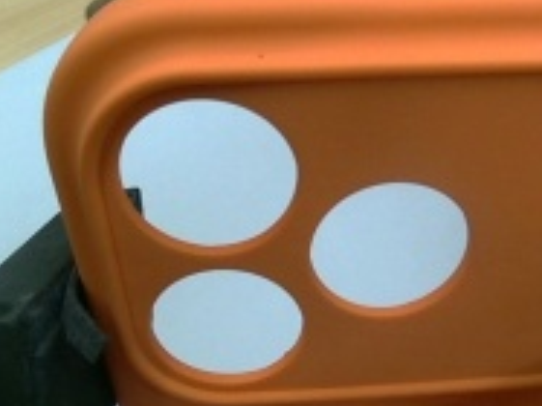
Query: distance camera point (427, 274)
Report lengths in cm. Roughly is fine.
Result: 34 cm.
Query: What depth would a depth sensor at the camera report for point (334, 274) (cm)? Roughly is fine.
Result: 33 cm.
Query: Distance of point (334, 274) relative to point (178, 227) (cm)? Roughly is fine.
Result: 9 cm.
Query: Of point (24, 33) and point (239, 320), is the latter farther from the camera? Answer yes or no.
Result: No.
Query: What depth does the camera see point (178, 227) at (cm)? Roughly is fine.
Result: 34 cm.
